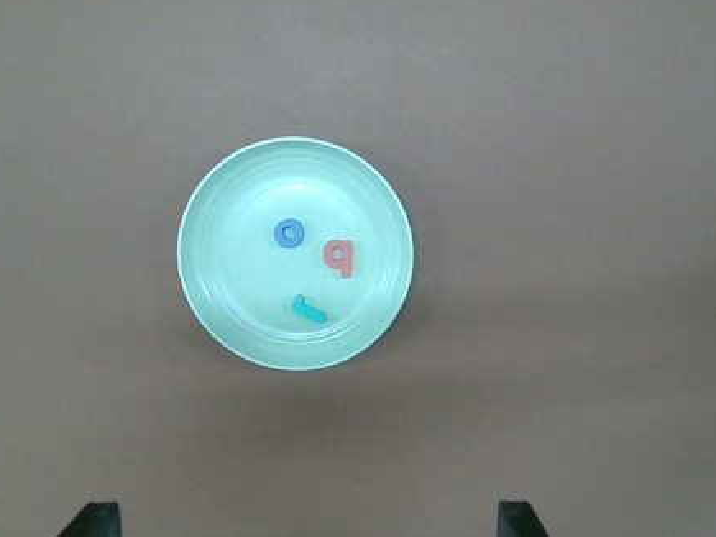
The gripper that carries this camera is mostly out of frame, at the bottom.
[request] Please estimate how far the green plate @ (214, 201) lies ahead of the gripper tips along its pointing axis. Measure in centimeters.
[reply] 37.9 centimeters
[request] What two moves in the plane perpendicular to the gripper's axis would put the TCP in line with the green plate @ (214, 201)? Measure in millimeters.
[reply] Left by 105 millimeters / up by 91 millimeters
